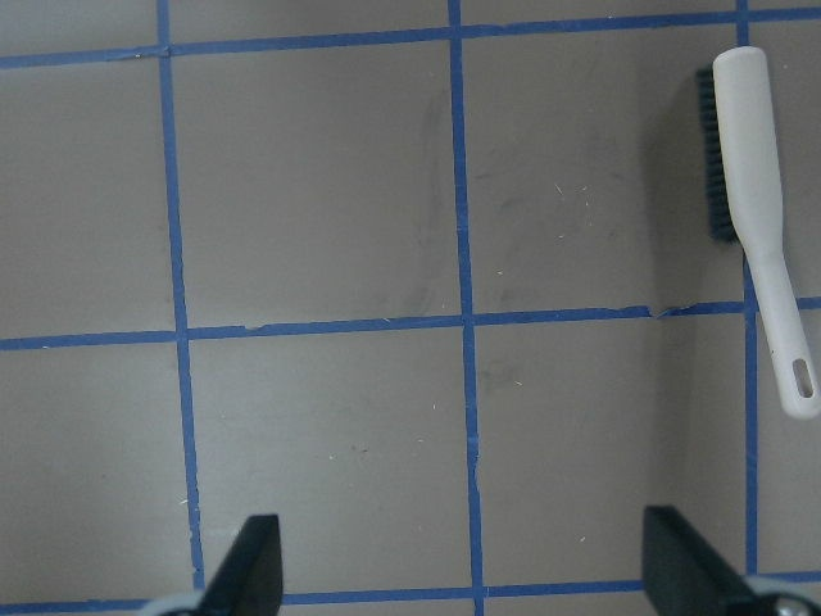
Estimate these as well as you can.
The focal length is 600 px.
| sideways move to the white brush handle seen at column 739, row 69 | right by 22.8 cm |
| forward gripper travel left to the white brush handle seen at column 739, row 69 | 30.6 cm |
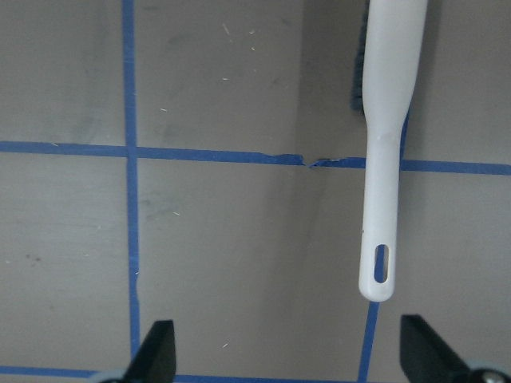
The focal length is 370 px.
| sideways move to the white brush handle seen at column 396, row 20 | right by 8.4 cm |
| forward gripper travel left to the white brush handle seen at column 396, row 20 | 11.7 cm |
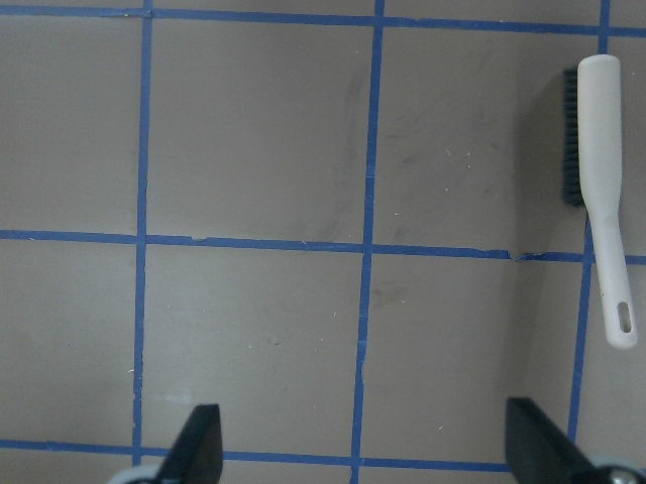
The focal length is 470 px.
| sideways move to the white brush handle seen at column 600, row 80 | right by 24.6 cm |
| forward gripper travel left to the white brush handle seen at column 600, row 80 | 30.5 cm |
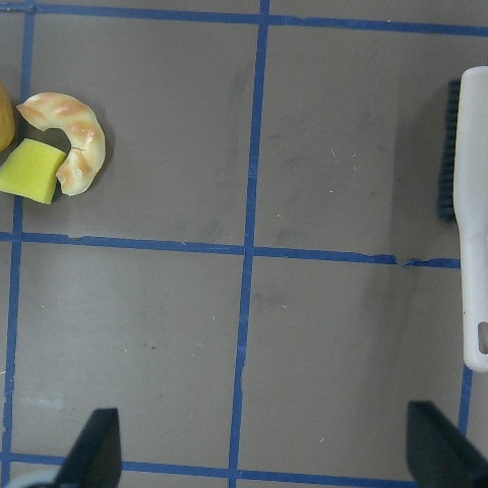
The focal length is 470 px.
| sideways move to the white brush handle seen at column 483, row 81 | right by 22.3 cm |
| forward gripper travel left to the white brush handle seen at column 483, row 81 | 29.4 cm |
